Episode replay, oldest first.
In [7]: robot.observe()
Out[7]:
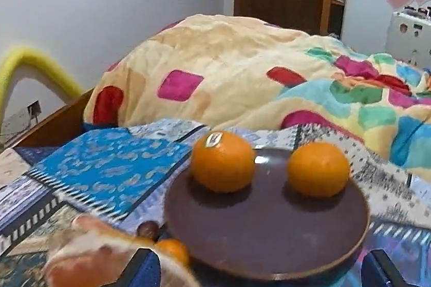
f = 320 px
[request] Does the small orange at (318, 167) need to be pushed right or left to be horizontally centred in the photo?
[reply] Left.
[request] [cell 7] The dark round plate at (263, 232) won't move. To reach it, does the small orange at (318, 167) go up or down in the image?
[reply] Down.
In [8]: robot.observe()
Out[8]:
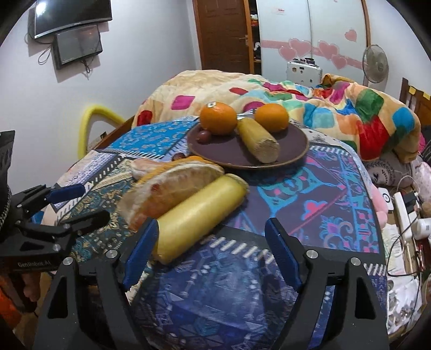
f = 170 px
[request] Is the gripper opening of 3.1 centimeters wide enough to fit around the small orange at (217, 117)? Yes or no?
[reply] No.
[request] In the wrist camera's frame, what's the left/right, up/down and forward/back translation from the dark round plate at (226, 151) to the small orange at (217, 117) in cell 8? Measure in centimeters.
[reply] 1 centimeter to the left, 6 centimeters up, 0 centimeters forward.
